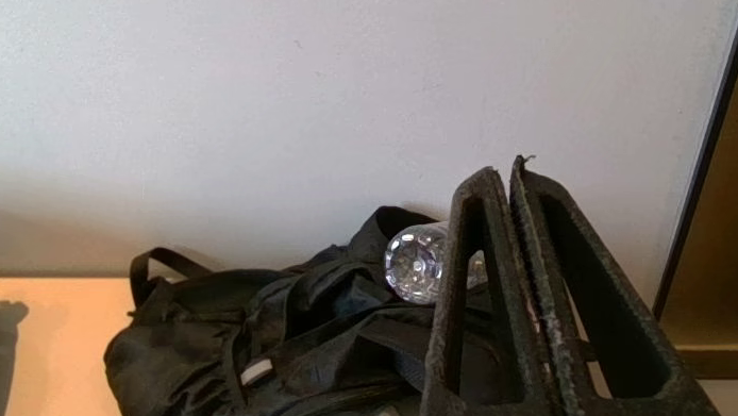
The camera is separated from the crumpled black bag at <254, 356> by 0.716m.
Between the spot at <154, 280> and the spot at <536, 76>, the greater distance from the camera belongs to the spot at <154, 280>.
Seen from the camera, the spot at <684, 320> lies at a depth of 1.004m.
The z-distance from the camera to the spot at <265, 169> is 0.792m.
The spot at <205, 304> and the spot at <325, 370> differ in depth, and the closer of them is the spot at <325, 370>.
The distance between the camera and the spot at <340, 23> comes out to 0.657m.
